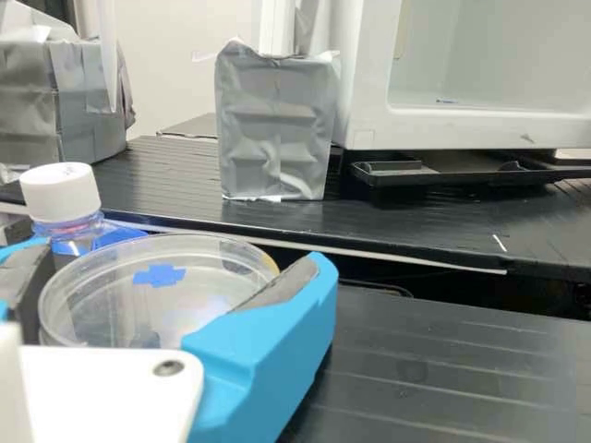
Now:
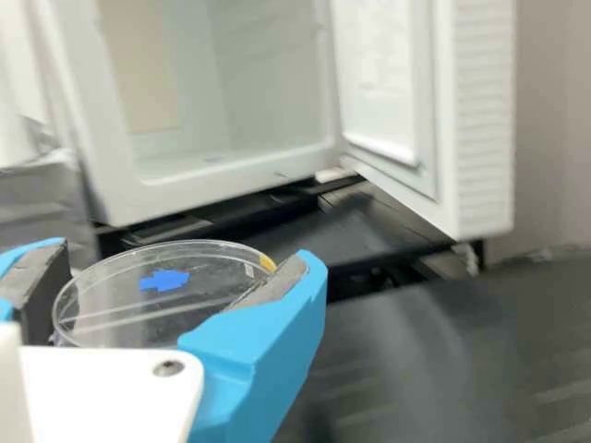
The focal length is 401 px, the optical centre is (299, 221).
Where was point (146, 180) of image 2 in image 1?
[392, 107]
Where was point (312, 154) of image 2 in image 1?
[572, 125]
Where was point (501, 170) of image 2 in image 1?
out of view
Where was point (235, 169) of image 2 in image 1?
[482, 119]
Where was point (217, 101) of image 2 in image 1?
[445, 38]
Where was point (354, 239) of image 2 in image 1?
out of view
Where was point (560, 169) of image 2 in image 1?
out of view
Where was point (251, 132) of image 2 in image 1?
[476, 82]
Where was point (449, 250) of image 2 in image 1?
out of view
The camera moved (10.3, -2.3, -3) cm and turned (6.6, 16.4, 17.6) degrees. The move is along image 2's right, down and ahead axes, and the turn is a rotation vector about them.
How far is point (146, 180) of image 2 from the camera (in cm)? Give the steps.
In image 1: (392, 107)
Lens distortion: small
Corrected for the turn = (392, 107) rotated by (-6.6, -16.4, -17.6) degrees = (246, 152)
Parallax in x = 246 - 146 = 100 px
Pixels from centre = 246 - 299 = -53 px
Depth = (focal length · move right - pixels from centre · move ahead) / parallax = (401 · 10.3 - (-53) · (-3)) / 100 = (4130.3 - 159) / 100 = 3971.3 / 100 = 39.7 cm
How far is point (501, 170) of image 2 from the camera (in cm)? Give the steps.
In image 1: out of view, so can't triangulate
Depth by eye ≈ 25.6 cm
